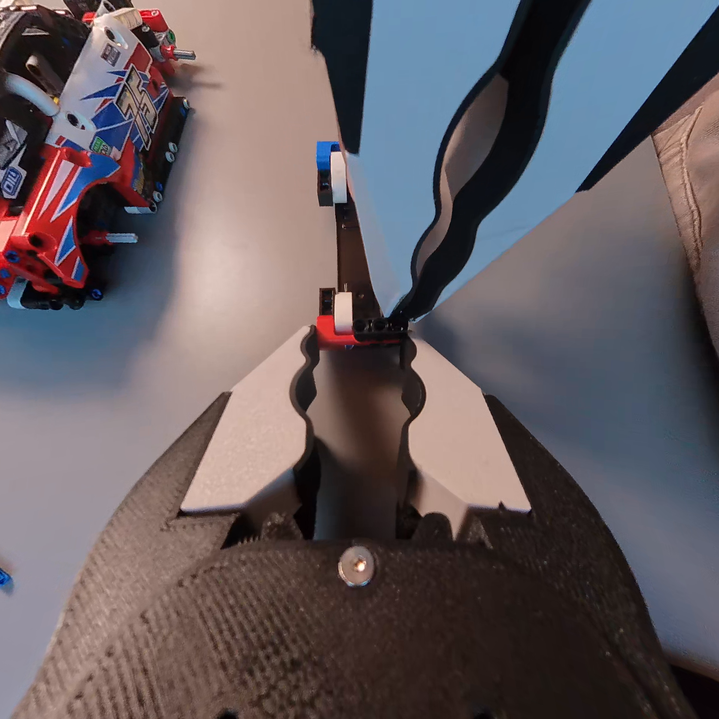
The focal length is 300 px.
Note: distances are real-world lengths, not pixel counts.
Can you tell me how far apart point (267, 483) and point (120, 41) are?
265mm

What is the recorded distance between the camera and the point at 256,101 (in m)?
0.212

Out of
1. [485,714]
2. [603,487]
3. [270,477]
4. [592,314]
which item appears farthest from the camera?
[592,314]

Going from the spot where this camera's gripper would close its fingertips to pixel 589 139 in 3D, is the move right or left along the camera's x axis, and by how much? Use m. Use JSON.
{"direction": "right", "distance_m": 0.053}

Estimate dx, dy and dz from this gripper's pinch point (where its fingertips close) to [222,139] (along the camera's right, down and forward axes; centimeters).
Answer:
(-9.3, -13.4, 5.2)

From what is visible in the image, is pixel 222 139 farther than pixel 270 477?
Yes

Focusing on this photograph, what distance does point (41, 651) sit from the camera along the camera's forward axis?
0.126m

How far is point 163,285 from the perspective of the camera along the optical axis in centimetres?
17.4

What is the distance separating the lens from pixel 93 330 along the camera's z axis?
0.552ft

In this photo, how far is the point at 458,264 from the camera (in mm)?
95

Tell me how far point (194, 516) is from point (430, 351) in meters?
0.087

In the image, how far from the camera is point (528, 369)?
0.486 ft

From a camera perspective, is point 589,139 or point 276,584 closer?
point 276,584

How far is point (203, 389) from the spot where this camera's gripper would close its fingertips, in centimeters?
8.6

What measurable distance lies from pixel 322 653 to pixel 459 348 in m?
0.133

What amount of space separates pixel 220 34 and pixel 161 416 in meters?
0.295

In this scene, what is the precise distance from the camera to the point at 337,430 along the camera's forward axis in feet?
0.477

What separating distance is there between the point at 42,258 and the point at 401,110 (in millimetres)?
165

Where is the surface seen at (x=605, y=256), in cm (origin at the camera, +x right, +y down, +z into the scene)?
(13.3, -5.6, 16.3)

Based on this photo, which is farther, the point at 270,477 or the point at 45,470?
the point at 45,470

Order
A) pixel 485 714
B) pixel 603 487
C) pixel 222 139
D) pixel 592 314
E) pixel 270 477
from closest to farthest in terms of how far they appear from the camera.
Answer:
pixel 485 714 < pixel 270 477 < pixel 603 487 < pixel 592 314 < pixel 222 139

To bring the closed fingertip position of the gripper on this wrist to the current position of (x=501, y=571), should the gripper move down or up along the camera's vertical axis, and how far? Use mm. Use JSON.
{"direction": "down", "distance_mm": 49}

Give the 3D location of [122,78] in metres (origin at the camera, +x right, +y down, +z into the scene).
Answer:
(-0.135, -0.160, 0.172)

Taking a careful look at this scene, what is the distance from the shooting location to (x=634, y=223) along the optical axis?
0.548ft

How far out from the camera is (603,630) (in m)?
0.047

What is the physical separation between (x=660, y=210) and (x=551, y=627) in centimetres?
22.3

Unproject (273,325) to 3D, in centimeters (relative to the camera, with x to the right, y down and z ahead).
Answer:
(-4.7, -1.8, 16.3)
